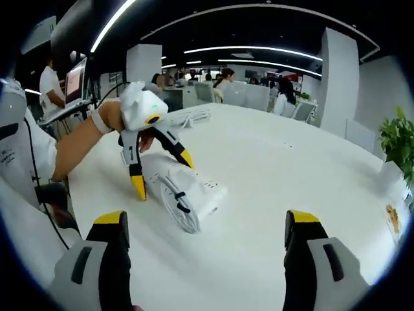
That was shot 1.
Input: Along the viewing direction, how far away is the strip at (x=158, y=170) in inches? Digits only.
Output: 10.4
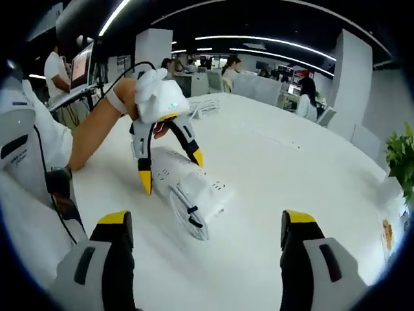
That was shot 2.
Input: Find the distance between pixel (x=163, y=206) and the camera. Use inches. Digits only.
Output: 8.6
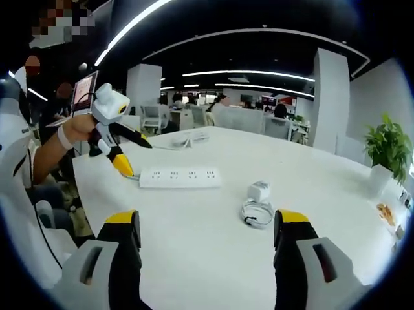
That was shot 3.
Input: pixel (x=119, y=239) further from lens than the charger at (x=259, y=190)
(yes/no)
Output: No
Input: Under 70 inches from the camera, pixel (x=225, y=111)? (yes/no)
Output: Yes
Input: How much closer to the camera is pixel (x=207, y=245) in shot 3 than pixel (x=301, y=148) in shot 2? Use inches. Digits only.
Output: 9.4
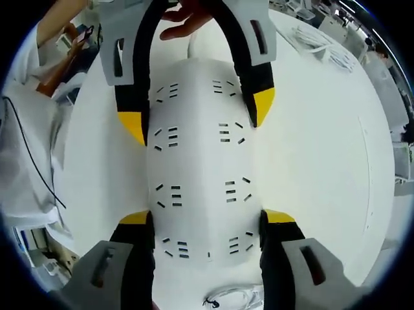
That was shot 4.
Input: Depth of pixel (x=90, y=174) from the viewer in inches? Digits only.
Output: 4.9
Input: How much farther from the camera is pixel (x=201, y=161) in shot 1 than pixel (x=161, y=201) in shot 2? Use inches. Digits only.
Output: 4.7
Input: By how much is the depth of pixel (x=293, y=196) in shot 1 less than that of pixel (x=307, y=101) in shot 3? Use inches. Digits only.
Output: 139.2
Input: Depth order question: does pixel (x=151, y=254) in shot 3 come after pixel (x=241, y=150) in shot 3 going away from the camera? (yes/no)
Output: No
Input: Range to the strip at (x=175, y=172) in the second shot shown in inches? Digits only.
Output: 9.8
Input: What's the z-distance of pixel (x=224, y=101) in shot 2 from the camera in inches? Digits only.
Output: 32.4
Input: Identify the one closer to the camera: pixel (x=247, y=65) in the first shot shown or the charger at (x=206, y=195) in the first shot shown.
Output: charger at (x=206, y=195) in the first shot shown
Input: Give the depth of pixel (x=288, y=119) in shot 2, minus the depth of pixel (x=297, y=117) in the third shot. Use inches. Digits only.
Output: -122.8
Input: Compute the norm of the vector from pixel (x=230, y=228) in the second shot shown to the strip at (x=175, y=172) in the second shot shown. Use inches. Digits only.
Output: 5.5
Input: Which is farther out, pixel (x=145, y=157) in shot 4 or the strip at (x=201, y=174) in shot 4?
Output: pixel (x=145, y=157) in shot 4
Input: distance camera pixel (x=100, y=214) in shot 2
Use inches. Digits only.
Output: 7.1
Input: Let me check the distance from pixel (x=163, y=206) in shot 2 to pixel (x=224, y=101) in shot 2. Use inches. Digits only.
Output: 30.1
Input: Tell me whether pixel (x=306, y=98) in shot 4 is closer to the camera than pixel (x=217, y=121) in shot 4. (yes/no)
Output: No
